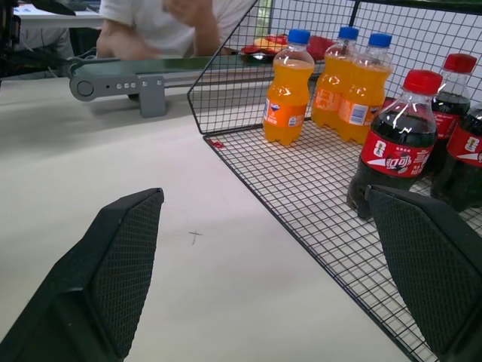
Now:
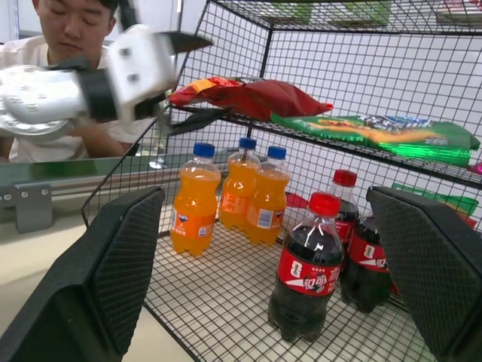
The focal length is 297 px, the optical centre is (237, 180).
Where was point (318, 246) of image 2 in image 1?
[407, 126]
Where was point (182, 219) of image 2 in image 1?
[274, 108]
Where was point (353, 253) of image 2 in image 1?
[452, 148]
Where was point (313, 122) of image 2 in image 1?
out of view
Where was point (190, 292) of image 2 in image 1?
[277, 172]
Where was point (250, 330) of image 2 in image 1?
[328, 206]
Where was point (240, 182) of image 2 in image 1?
[336, 76]
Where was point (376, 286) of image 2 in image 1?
[475, 184]
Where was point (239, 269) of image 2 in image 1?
[326, 160]
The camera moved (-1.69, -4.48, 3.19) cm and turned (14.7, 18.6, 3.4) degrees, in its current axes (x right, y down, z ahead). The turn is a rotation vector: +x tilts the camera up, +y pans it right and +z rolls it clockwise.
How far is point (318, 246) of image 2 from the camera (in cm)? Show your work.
Match in image 1: (407, 126)
Lens distortion: small
With the camera's turn undone = (407, 126) rotated by (-14.7, -18.6, -3.4) degrees = (293, 199)
Disparity in y = 199 − 246 = -47 px
Pixels from centre = 199 − 180 = 19 px
Depth = (focal length × move down − pixels from centre × move ahead) ÷ disparity = (297 × (-4.48) − 19 × 3.19) ÷ (-47) = (-1330.56 − 60.61) ÷ (-47) = -1391.17 ÷ (-47) = 29.6 cm
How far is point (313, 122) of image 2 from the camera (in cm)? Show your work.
Match in image 1: out of view, so can't triangulate
Estimated depth ≈ 29.5 cm
